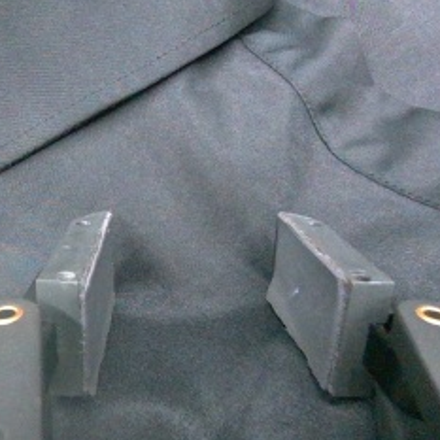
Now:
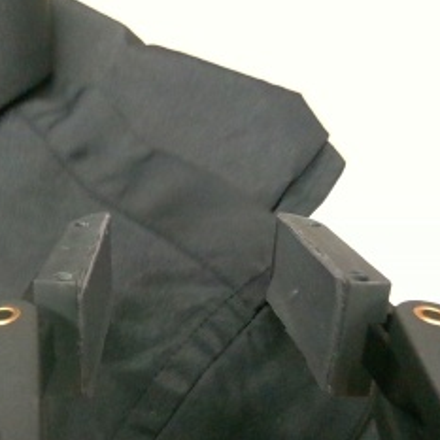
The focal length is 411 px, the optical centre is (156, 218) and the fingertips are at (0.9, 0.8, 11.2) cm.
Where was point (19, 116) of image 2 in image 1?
[247, 51]
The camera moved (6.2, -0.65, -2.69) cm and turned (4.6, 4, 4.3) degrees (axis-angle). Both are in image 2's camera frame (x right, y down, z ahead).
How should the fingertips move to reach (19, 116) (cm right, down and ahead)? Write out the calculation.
Match in image 1: (247, 51)
Lens distortion: small
Without the rotation = (247, 51) rotated by (-4.6, -4, -4.3) degrees = (204, 85)
Disparity in x = 204 - 19 = 185 px
Pixels from centre = 204 - 156 = 48 px
Depth = (focal length * move right - pixels from centre * move ahead) / disparity = (411 * 6.2 - 48 * (-2.69)) / 185 = (2548.2 - (-129.12)) / 185 = 2677.32 / 185 = 14.5 cm
Right of the camera = (x - centre x) * depth / focal length = (19 - 156) * 14.5 / 411 = -4.8 cm
Down from the camera = (y - centre y) * depth / focal length = (116 - 218) * 14.5 / 411 = -3.6 cm
Offset = (right, down, depth) - fingertips = (-4.8, -3.6, 14.5) - (0.9, 0.8, 11.2) = (-5.7, -4.4, 3.3) cm
Between the fingers? no
